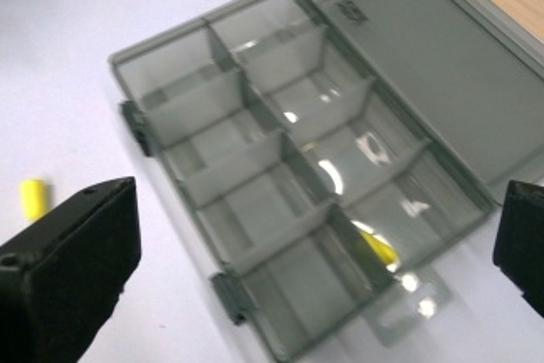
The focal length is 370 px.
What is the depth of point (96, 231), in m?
0.07
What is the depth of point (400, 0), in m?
0.28
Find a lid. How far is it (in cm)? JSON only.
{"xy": [504, 101], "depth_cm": 24.7}
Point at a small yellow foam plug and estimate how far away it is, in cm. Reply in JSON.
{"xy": [34, 190], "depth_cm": 22.1}
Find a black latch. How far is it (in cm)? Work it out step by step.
Position in the image: (234, 298)
Edges: (221, 274), (245, 318)
Apparent span = √((245 - 221)² + (318 - 274)²) = 50 px
Real span ≈ 2.3 cm
Distance = focal length · real span / apparent span = 370 · 2.3 / 50 = 17.0 cm
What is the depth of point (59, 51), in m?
0.28
